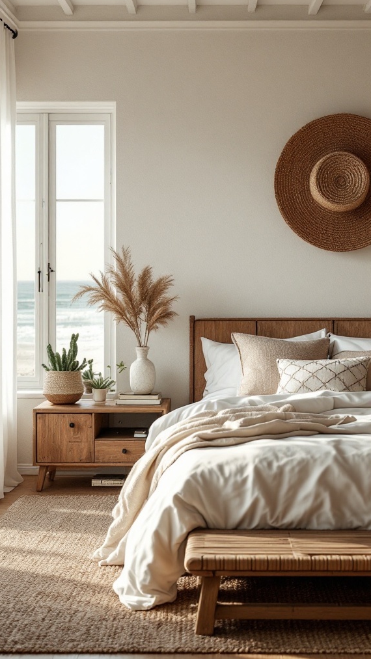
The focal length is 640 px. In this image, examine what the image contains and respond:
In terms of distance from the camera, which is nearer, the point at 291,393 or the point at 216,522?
the point at 216,522

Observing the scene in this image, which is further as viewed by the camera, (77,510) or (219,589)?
(77,510)

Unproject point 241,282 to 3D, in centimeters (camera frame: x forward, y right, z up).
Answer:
(432, 38, 32)

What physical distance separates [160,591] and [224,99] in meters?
3.22

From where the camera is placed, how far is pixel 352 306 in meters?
4.30

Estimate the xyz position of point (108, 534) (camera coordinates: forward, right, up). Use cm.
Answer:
(280, -34, -90)

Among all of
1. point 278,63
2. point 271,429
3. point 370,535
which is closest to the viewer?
point 370,535

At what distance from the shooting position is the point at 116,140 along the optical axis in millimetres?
4318

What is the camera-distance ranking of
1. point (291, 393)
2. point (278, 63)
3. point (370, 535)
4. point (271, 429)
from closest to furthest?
point (370, 535) < point (271, 429) < point (291, 393) < point (278, 63)

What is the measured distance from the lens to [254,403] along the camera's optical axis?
10.5 ft

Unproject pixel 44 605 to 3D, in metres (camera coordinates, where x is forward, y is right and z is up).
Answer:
(2.33, -0.52, -1.01)

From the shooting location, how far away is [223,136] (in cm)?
431

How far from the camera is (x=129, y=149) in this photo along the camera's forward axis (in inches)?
170

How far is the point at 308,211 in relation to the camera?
426 centimetres

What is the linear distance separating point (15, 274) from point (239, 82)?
1.97m

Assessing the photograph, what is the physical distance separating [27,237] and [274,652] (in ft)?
10.8

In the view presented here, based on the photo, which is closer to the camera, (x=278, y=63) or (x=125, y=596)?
(x=125, y=596)

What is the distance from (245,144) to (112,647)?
3272 mm

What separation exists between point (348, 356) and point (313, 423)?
1.21 meters

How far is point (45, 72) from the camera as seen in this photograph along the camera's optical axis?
4.32 metres

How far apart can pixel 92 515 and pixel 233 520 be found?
57.4 inches

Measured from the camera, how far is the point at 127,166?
170 inches

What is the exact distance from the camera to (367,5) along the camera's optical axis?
13.6 feet
